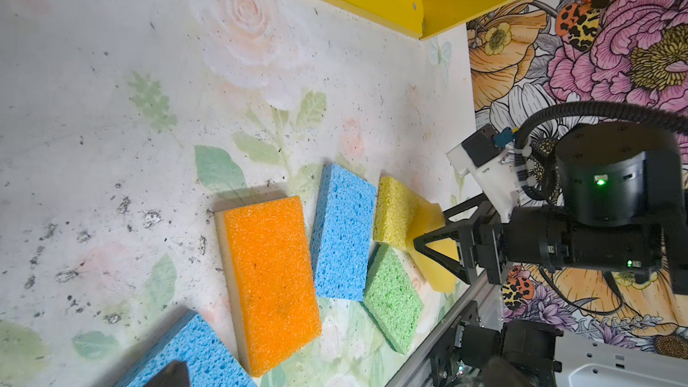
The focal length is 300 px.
### If the image were mirrored left-to-right, which side would the green sponge at 392,300 be on relative to the orange rectangular sponge at 260,232, left or right?
left

### If I put my fingers on the right side of the orange rectangular sponge at 260,232, from the camera's view, are they between the orange rectangular sponge at 260,232 and the green sponge at 392,300?
yes

### Lowering the maximum range of a depth filter until one of the orange rectangular sponge at 260,232 or the green sponge at 392,300 is dropped, which goes first?
the green sponge

### If the green sponge at 392,300 and the orange rectangular sponge at 260,232 swapped places, would the green sponge at 392,300 end up closer to the camera than it is now?
yes

